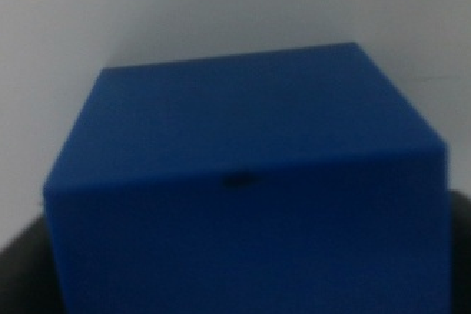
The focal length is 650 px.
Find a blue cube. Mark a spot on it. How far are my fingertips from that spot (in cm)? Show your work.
Where the fingertips would meet: pixel (258, 253), depth ≈ 11.9 cm
Blue cube: pixel (245, 189), depth ≈ 9.0 cm
Ahead = object depth - fingertip depth = 9.0 - 11.9 = -2.9 cm
Right of the fingertips ≈ -0.3 cm
Down from the fingertips ≈ -1.6 cm
Total distance = √(ahead² + right² + down²) = √((-2.9)² + (-0.3)² + (-1.6)²) = 3.3 cm
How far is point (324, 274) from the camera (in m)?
0.09
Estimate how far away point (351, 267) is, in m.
0.09
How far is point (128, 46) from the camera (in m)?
0.13
